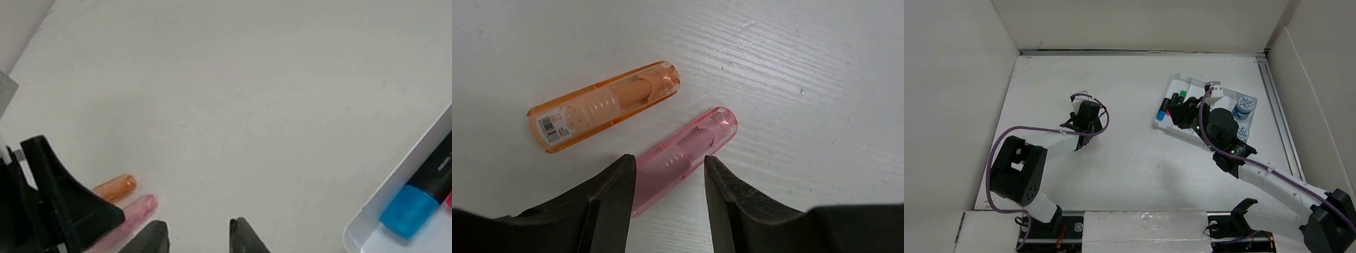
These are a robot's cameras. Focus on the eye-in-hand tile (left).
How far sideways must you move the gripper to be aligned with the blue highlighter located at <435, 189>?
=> About 6.1 inches to the right, I think.
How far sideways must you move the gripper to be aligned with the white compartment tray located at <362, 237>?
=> About 4.3 inches to the right, I think.
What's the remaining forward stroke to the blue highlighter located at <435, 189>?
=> I'd say 4.7 inches.
